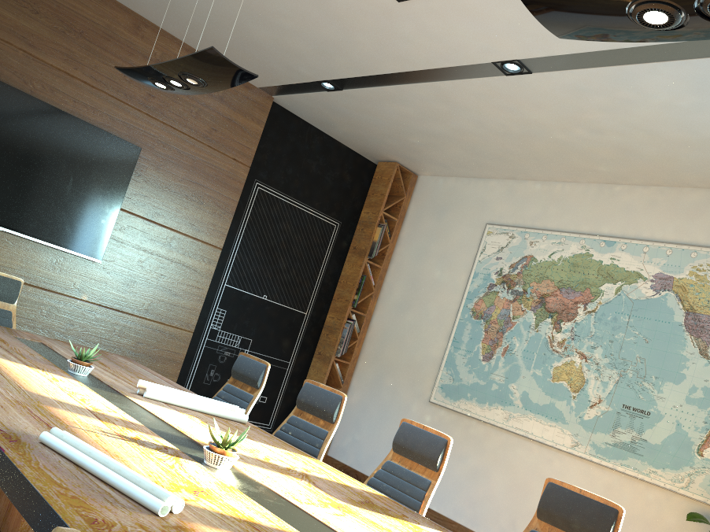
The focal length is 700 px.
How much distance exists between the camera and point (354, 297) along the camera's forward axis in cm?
826

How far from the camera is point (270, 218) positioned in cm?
792

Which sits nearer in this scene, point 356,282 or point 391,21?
point 391,21

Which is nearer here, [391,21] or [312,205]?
[391,21]

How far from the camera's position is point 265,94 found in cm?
756

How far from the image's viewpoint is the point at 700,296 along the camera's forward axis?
19.5 feet

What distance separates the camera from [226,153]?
733 cm

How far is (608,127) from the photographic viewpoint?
5.66 meters

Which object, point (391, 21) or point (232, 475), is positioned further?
point (391, 21)

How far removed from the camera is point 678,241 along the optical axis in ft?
20.5

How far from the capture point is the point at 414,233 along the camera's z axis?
27.9 feet

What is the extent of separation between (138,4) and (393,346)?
4.44m

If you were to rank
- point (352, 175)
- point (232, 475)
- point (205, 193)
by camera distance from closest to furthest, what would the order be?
point (232, 475)
point (205, 193)
point (352, 175)

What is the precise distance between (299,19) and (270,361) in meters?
4.06

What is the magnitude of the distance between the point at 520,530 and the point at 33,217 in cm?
520

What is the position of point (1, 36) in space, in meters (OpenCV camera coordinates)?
(-2.91, -1.89, 5.80)

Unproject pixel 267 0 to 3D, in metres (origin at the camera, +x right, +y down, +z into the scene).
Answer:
(-0.67, -2.02, 5.42)

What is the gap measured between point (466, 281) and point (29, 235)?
14.5ft

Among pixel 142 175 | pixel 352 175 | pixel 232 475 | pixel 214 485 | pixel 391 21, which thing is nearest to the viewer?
pixel 214 485

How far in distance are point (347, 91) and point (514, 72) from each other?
195cm

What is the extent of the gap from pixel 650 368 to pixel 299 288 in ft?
13.1

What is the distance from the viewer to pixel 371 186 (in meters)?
8.61

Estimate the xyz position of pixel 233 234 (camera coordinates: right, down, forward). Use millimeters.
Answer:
(-1329, -346, 7623)
